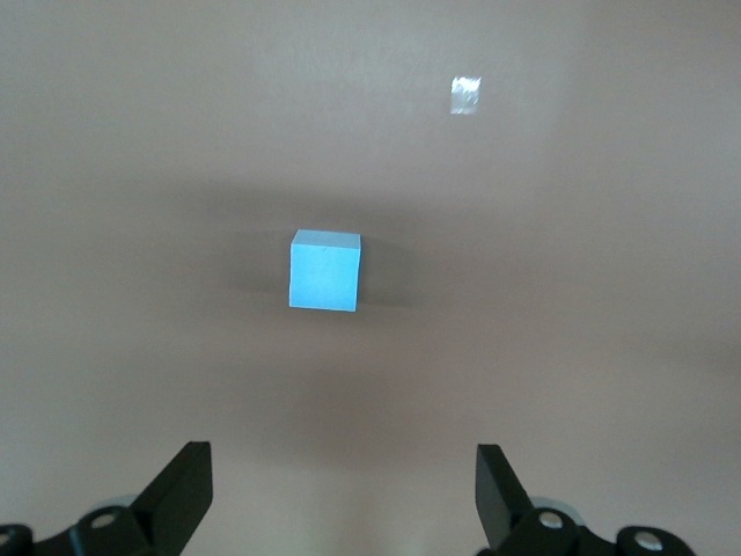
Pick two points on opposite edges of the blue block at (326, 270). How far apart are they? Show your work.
True span ≈ 6.1 cm
Edges: (290, 267), (358, 273)
Span in pixels = sqrt((358 - 290)^2 + (273 - 267)^2) = 68 px
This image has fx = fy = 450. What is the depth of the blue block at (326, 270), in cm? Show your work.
Distance from the camera = focal length * true span / span in pixels = 450 * 6.1 / 68 = 40.4 cm
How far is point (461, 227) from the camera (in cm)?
45.2
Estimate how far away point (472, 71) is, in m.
0.402
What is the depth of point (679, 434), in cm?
55.3
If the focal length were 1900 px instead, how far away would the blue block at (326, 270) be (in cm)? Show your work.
Distance from the camera = focal length * true span / span in pixels = 1900 * 6.1 / 68 = 170.4 cm
